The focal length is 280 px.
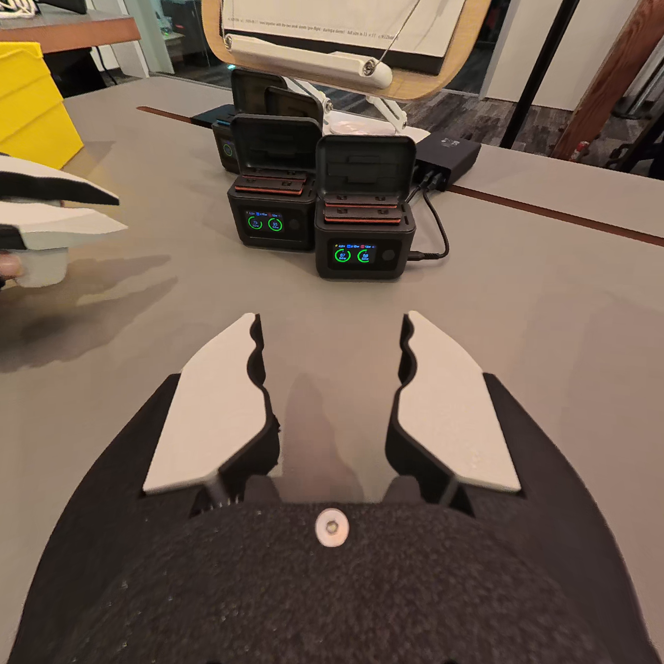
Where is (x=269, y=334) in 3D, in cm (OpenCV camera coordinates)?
(-4.6, 0.2, 20.5)

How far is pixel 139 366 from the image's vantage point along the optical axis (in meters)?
0.187

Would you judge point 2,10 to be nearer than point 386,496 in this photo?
No

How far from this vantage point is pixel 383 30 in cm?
25.6

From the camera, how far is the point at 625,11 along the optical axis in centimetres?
221.8

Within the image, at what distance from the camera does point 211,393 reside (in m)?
0.082

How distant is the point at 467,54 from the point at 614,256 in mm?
230

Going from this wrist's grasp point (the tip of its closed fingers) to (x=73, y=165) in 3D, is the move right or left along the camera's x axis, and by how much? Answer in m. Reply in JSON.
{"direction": "left", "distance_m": 0.338}

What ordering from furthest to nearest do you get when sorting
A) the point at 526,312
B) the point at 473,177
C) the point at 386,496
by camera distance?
the point at 473,177 > the point at 526,312 > the point at 386,496

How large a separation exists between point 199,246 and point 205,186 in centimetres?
11.9

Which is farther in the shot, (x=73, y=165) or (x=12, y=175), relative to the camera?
(x=73, y=165)

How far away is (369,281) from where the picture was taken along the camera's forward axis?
24.1cm

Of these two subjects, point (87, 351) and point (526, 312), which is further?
point (526, 312)

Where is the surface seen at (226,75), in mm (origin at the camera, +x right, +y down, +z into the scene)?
(-1241, -3006, 3262)

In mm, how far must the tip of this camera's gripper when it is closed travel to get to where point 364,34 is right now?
301

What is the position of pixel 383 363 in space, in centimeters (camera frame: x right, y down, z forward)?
(3.6, 2.2, 19.2)

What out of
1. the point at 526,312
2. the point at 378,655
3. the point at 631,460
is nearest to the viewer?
the point at 378,655

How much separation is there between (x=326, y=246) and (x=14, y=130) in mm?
366

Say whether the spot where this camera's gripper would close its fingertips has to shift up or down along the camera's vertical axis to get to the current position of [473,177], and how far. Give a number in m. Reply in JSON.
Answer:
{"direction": "up", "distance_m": 0.191}

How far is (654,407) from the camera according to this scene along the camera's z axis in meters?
0.176

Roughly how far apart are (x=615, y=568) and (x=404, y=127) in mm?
508

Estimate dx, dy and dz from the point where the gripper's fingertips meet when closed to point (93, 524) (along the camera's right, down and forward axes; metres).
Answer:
(-0.046, 0.045, -0.091)

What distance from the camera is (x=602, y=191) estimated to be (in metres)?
0.345

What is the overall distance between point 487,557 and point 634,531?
0.164m

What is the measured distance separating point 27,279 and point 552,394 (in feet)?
1.133

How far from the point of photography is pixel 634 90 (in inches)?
105.95

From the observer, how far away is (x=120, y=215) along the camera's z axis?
0.967ft
